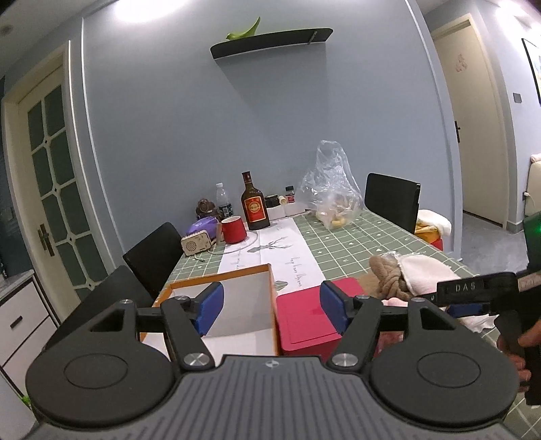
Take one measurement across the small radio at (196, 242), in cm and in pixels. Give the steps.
True size ≈ 11.6 cm
Edges: (182, 248), (209, 237)
Apparent size = √((209 − 182)² + (248 − 237)²) = 29 px
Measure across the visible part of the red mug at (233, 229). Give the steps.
True size ≈ 8.8 cm
Edges: (222, 233), (244, 226)
Apparent size = √((244 − 222)² + (233 − 226)²) = 23 px
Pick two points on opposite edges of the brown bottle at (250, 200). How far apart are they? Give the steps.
True size ≈ 9.5 cm
Edges: (242, 203), (263, 197)
Apparent size = √((263 − 242)² + (203 − 197)²) = 22 px
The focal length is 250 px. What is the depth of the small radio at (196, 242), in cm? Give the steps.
Distance = focal length × true size / apparent size = 250 × 11.6 / 29 = 100.0 cm
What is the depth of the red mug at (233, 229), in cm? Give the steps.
Distance = focal length × true size / apparent size = 250 × 8.8 / 23 = 95.7 cm
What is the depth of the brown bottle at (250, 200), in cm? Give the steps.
Distance = focal length × true size / apparent size = 250 × 9.5 / 22 = 108.0 cm
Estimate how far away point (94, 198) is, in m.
1.142
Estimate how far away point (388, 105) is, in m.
1.163
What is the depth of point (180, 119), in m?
1.097
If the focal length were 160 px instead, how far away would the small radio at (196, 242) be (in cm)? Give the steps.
Distance = focal length × true size / apparent size = 160 × 11.6 / 29 = 64.0 cm
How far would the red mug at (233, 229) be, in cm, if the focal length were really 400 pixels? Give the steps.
Distance = focal length × true size / apparent size = 400 × 8.8 / 23 = 153.0 cm
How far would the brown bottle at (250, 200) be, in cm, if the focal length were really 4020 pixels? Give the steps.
Distance = focal length × true size / apparent size = 4020 × 9.5 / 22 = 1735.9 cm
